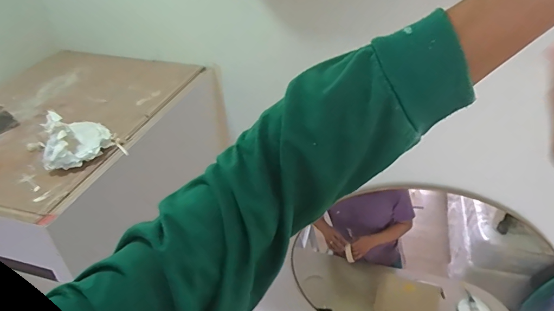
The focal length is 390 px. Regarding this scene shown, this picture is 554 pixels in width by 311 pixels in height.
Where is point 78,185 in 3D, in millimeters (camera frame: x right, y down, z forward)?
(-352, 53, 683)

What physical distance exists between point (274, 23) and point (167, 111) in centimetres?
46.6

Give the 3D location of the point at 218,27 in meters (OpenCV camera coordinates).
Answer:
(-0.166, -0.363, 1.096)

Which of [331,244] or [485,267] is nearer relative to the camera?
[331,244]

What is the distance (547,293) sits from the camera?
84.05 inches

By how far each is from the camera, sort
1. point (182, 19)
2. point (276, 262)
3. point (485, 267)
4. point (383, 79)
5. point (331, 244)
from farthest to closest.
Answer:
point (485, 267) > point (331, 244) > point (182, 19) > point (276, 262) > point (383, 79)

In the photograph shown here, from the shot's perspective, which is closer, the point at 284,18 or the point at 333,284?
the point at 284,18

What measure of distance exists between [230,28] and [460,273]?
2333 millimetres

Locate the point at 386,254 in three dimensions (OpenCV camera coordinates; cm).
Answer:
(58.5, 52.8, 205.6)

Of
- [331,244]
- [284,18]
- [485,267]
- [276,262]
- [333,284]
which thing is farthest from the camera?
[485,267]

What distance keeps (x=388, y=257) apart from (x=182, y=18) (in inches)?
63.97

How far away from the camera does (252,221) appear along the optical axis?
0.270 meters

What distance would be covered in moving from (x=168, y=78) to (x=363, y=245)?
1.239 m

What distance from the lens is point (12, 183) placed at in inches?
26.65

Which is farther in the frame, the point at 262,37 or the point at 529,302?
the point at 529,302

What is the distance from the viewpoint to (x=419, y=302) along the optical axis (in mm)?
1759

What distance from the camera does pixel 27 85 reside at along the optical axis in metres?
0.968

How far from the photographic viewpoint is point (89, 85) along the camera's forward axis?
1005 mm

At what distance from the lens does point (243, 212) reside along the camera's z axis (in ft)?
0.870

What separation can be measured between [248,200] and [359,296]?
1.823 m

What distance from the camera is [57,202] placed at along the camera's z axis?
646 mm

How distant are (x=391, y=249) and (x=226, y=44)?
142.6cm

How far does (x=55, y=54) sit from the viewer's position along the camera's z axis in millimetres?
994
